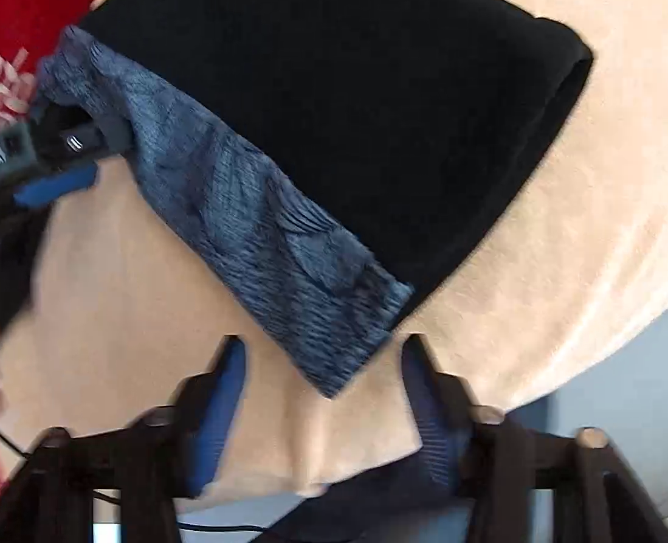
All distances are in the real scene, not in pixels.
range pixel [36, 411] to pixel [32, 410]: 1.4 cm
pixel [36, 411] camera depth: 24.2 cm
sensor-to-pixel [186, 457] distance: 6.7 cm
